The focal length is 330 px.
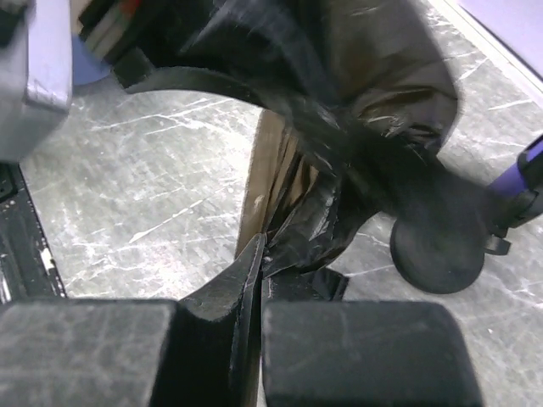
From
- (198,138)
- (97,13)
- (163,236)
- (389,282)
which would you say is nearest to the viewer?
(97,13)

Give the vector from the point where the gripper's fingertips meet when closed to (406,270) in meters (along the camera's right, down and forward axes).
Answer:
(0.165, 0.067, 0.263)

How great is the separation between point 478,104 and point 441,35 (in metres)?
0.137

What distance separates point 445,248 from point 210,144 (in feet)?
1.140

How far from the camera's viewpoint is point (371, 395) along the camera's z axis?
0.028m

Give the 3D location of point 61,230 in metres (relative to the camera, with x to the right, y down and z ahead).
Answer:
(-0.304, 0.040, 0.464)

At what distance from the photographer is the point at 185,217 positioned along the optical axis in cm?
46.0

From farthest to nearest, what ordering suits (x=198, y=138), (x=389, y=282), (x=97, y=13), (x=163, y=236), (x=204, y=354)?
1. (x=198, y=138)
2. (x=163, y=236)
3. (x=389, y=282)
4. (x=97, y=13)
5. (x=204, y=354)

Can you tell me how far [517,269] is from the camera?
1.361 ft

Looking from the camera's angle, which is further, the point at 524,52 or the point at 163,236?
the point at 524,52

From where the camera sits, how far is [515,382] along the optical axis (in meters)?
0.376

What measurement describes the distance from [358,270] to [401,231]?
0.074 m

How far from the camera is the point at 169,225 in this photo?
457mm

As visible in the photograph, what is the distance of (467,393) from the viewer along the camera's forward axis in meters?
0.029

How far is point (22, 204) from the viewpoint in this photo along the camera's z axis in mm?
478

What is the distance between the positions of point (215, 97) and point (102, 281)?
1.024ft

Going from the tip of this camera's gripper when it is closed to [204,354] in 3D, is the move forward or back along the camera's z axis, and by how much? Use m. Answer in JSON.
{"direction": "back", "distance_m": 0.103}

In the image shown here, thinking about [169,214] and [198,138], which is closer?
[169,214]

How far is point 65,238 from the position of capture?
45.9cm

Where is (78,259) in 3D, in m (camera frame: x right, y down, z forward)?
(-0.271, 0.078, 0.449)

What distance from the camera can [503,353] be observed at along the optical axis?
38.6 centimetres

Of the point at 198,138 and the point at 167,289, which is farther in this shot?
the point at 198,138

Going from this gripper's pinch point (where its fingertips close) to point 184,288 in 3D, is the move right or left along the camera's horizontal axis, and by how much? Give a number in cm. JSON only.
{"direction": "left", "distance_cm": 11.5}

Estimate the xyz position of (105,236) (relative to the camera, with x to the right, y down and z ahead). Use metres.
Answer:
(-0.238, 0.048, 0.457)

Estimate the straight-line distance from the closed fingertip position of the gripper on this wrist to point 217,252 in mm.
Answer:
306

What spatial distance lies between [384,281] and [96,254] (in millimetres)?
383

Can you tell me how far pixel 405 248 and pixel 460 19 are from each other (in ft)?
1.334
